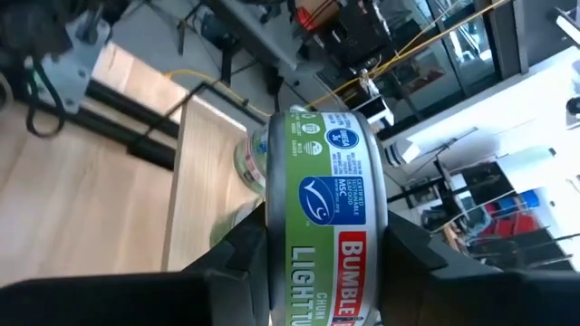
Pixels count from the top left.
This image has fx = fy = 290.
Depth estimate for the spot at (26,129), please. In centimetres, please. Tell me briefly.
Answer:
33.4 cm or so.
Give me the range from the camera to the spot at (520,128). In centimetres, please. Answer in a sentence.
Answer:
It's 493.3 cm away.
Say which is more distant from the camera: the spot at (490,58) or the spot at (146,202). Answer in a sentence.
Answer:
The spot at (490,58) is further away.
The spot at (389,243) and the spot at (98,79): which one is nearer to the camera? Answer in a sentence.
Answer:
That would be the spot at (389,243).
